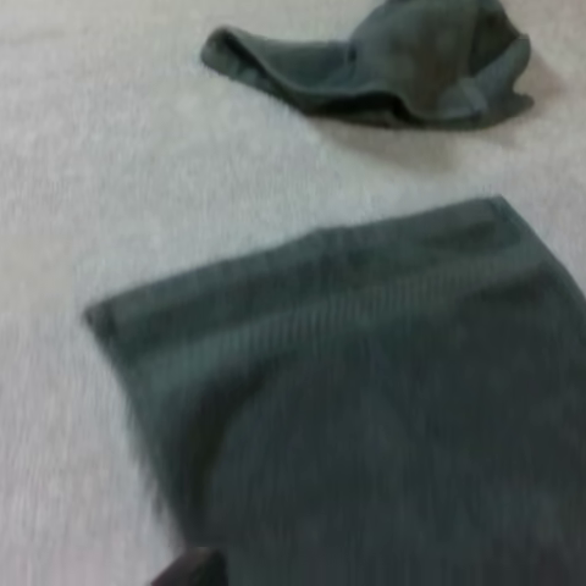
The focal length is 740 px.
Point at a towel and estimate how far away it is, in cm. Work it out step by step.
Position in the image: (426, 64)
Edges: (205, 64), (526, 64)
Span in the image = 526 - 205 = 321 px
Real span ~ 19.3 cm
Distance from the camera = focal length * real span / span in the image = 740 * 19.3 / 321 = 44.5 cm
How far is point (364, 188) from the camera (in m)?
0.387
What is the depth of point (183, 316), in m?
0.324
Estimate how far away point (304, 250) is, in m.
0.358
